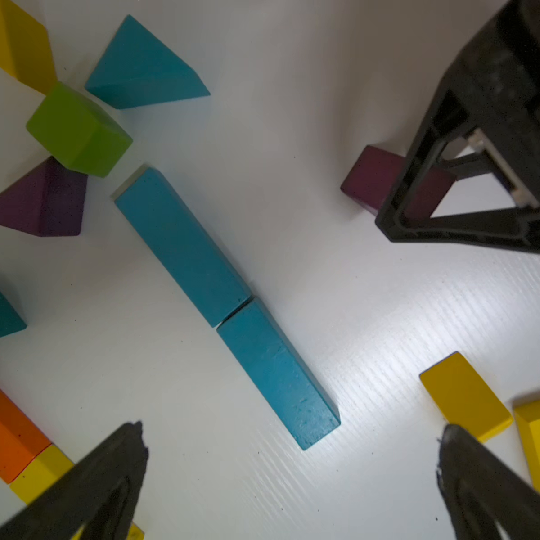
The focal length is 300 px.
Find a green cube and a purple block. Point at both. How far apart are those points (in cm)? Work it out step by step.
Green cube: pixel (71, 126), depth ≈ 15.4 cm
Purple block: pixel (38, 207), depth ≈ 16.0 cm
Gap across the image ≈ 4.3 cm
Depth gap = 16.0 - 15.4 = 0.6 cm
Total distance = sqrt(gap across the image^2 + depth gap^2) = sqrt(4.3^2 + 0.6^2) = 4.3 cm
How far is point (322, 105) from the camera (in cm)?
17.5
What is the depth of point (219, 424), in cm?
20.2
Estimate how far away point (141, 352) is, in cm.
19.9
